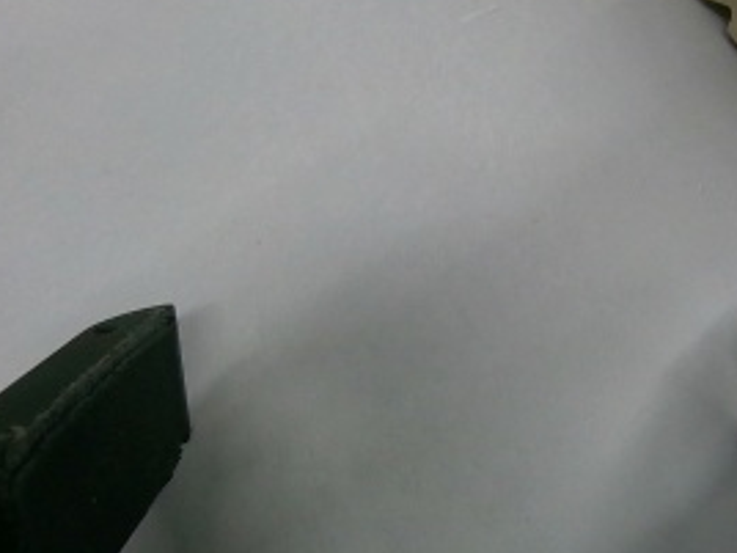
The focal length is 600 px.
- viewer distance to point <114, 444> (mm): 73
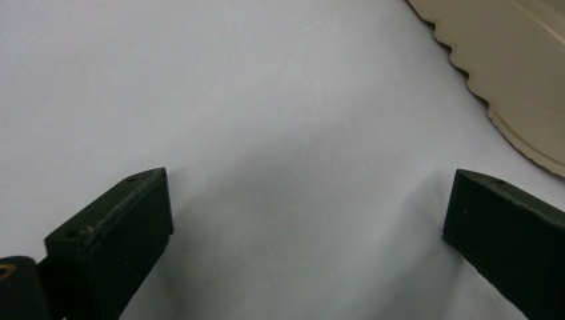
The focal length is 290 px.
- viewer distance to point <79, 40> (mm): 144
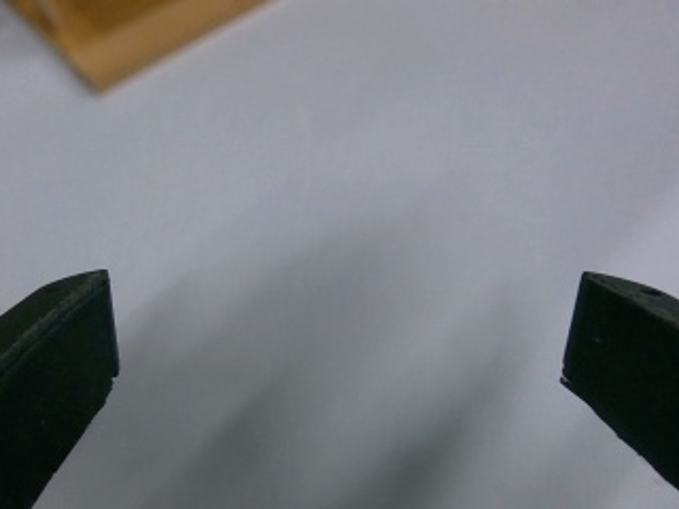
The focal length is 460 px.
- viewer distance to point <605, 143> (mm): 185
